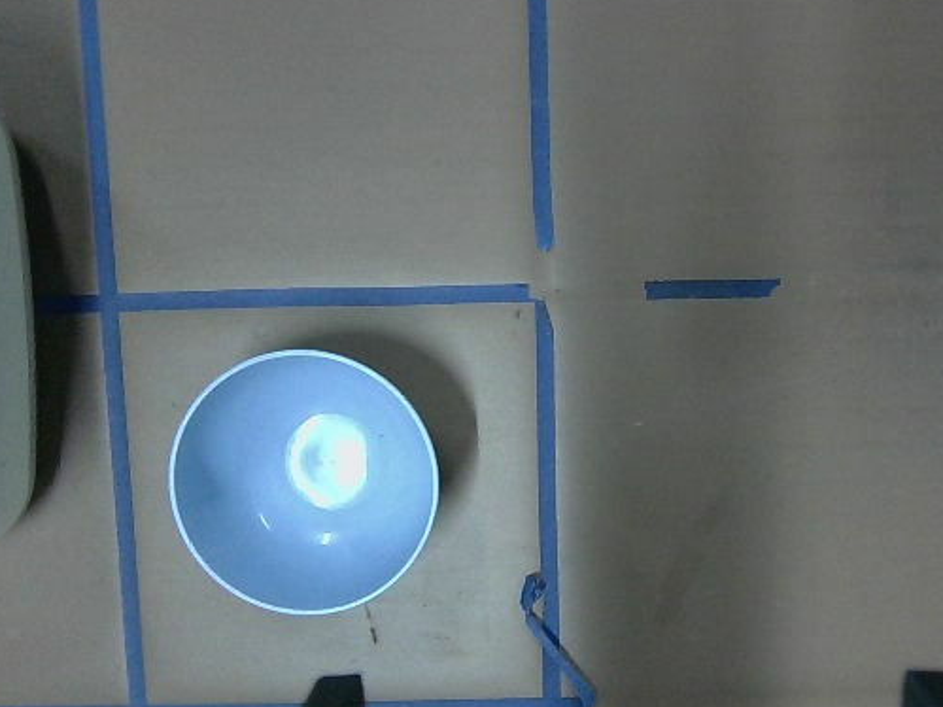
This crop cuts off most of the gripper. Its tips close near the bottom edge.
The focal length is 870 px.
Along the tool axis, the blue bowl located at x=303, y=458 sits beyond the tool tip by 0.333 m.
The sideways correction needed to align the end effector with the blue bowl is 0.164 m to the left.
